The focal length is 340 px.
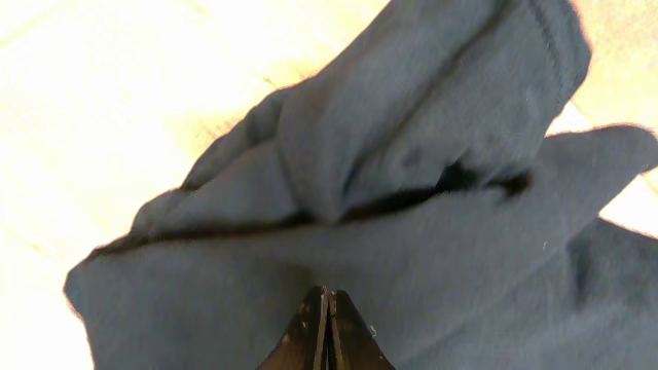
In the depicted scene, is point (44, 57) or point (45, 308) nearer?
point (45, 308)

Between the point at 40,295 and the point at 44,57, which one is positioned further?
the point at 44,57

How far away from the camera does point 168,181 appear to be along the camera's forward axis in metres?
0.343

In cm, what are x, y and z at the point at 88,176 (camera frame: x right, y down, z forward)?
(-24.6, -1.0, 33.7)

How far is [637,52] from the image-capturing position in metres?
0.308

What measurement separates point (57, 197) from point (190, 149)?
138mm

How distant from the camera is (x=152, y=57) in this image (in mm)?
360

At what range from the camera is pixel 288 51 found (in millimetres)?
375

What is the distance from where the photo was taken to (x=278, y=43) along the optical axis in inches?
14.77

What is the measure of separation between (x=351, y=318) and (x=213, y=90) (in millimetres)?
343

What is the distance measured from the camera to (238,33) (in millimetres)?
373

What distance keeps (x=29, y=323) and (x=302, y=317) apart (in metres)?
0.384

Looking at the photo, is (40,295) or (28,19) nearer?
(40,295)

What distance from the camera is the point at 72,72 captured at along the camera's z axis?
1.147 ft

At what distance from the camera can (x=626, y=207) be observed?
390mm

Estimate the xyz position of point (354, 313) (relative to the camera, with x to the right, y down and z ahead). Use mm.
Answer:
(5, 29, 76)

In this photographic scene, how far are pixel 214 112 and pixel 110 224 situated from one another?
154mm
